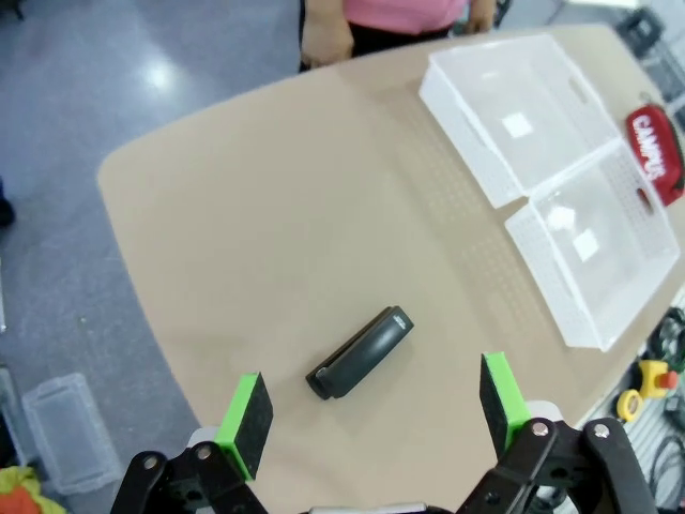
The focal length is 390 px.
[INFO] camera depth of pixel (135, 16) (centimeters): 148.8
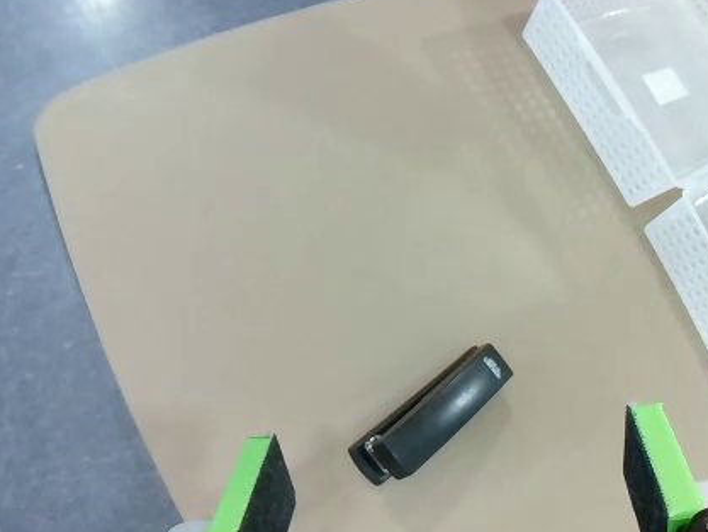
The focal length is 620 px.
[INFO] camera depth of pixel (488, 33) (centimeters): 53.4
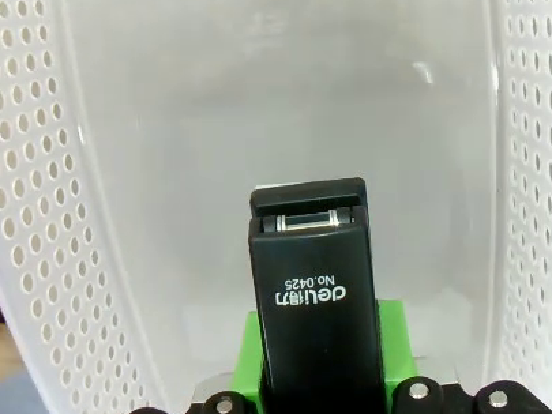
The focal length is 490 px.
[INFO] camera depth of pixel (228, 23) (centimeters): 19.3
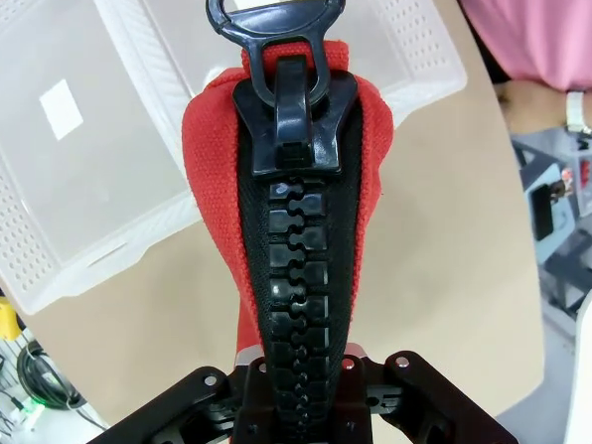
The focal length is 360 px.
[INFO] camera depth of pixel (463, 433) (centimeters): 7.4
